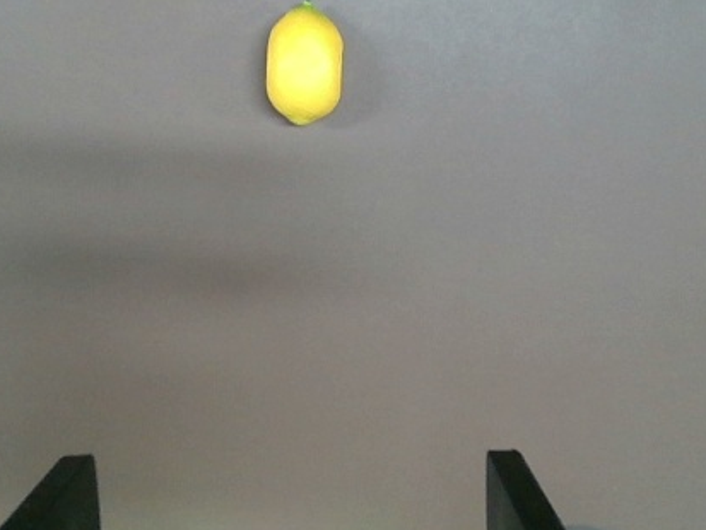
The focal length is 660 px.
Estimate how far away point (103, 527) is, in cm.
64.4
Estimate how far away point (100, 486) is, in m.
0.63
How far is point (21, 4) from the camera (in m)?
0.52
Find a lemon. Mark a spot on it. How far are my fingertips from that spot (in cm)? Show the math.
Where the fingertips would meet: pixel (294, 460), depth ≈ 16.4 cm
Lemon: pixel (305, 38), depth ≈ 46.9 cm
Forward = object depth - fingertip depth = 46.9 - 16.4 = 30.5 cm
Right of the fingertips ≈ -1.2 cm
Down from the fingertips ≈ -18.8 cm
Total distance = √(forward² + right² + down²) = √(30.5² + (-1.2)² + (-18.8)²) = 35.8 cm
